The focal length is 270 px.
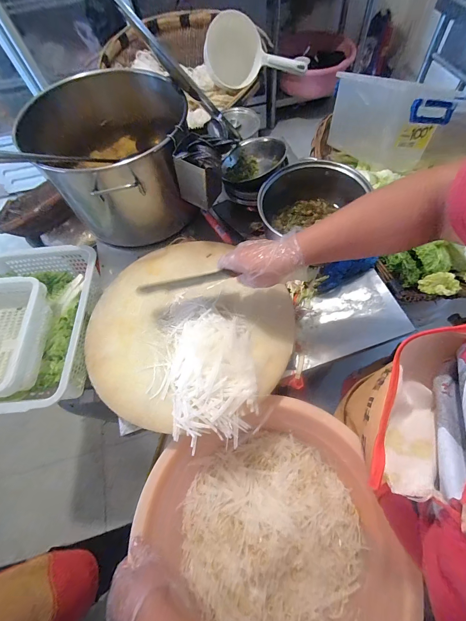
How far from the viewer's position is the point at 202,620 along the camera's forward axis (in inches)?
16.16

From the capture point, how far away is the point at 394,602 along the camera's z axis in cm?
33.2

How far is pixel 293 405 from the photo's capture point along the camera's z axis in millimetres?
493

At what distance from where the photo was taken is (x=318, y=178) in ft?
2.10

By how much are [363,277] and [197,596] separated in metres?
0.66

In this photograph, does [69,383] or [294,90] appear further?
[294,90]

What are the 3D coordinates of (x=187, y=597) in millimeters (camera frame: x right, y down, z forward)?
(-76, 485, 435)

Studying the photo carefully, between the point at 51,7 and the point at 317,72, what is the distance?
1.39 metres

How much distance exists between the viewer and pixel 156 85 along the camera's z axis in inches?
24.98

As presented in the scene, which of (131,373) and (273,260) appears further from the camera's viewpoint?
(131,373)

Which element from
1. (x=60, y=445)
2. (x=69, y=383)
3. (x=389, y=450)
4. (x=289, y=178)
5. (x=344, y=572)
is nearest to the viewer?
(x=389, y=450)

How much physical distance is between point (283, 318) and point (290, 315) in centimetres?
1.6

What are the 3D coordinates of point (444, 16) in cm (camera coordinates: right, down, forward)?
(98.7, -135.8, 125.9)

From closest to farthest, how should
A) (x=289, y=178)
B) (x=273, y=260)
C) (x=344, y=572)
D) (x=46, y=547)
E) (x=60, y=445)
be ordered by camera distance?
(x=273, y=260), (x=344, y=572), (x=289, y=178), (x=46, y=547), (x=60, y=445)

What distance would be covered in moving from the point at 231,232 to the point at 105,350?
1.269ft

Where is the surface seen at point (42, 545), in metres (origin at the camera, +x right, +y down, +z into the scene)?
(-0.833, 1.037, 1.191)

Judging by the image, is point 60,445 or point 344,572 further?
point 60,445

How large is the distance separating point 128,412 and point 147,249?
0.40m

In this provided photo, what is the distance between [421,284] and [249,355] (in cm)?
44.6

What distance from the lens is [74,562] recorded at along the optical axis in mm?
603

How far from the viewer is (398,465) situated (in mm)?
204

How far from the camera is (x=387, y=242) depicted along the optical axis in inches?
13.14

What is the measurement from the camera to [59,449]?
1427 mm
